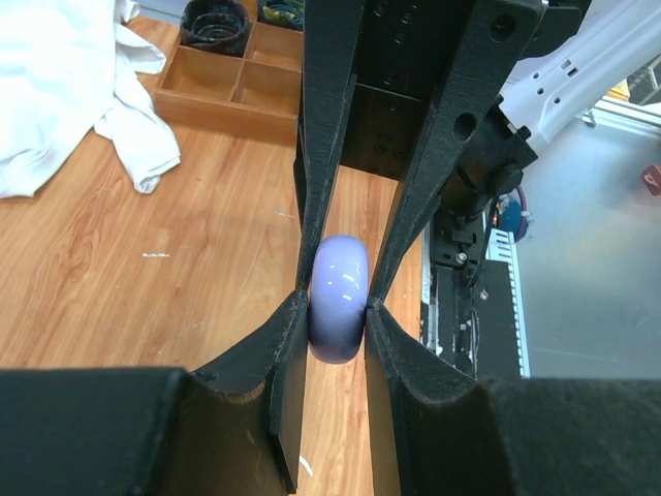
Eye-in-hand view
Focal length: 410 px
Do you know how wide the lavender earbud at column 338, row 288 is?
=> Best guess: 1.9 centimeters.
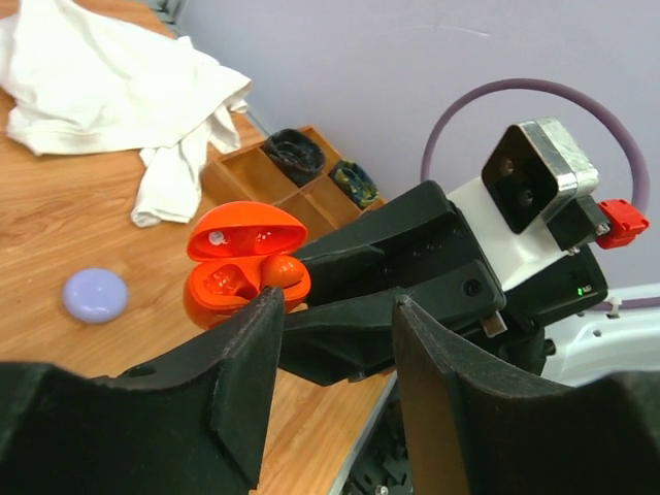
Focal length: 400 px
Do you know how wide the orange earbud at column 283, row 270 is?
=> Best guess: 1.7 centimeters.
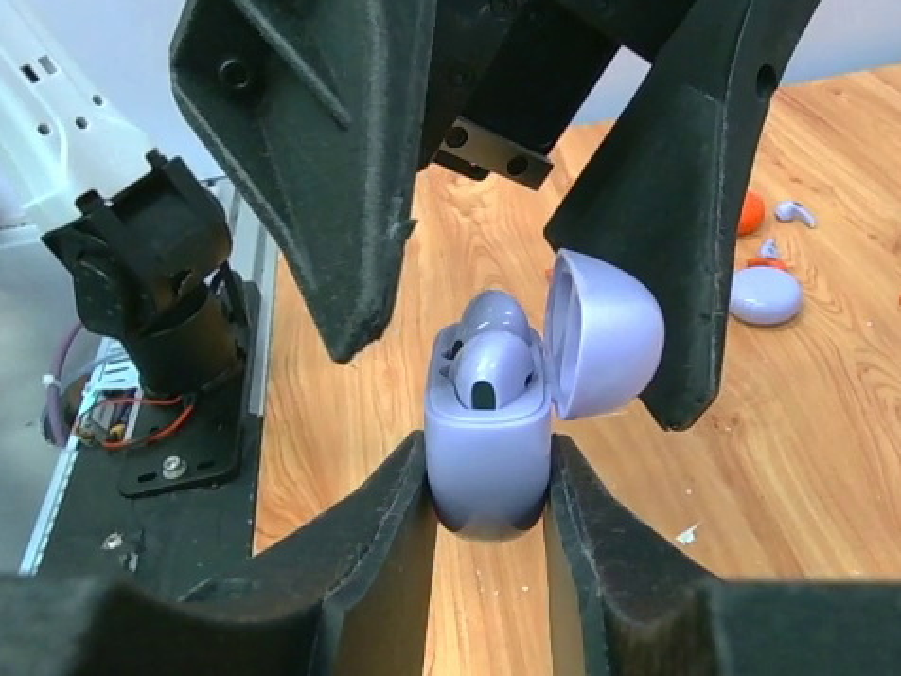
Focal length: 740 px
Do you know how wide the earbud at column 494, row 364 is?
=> Best guess: 1.3 centimeters.
